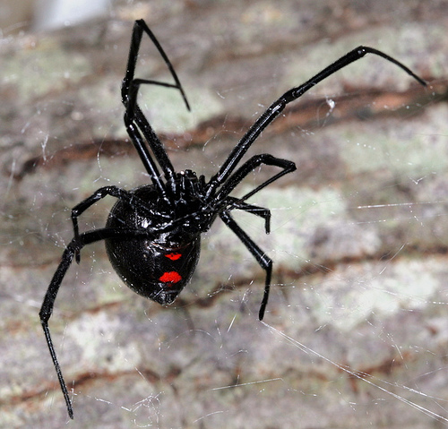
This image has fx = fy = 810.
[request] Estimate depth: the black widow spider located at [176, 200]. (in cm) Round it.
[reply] 6 cm.
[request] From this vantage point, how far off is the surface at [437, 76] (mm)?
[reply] 74 mm.
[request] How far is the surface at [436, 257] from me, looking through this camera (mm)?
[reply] 66 mm.
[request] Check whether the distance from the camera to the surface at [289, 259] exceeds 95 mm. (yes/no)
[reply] No.
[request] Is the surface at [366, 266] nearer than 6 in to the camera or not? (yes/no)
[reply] Yes.
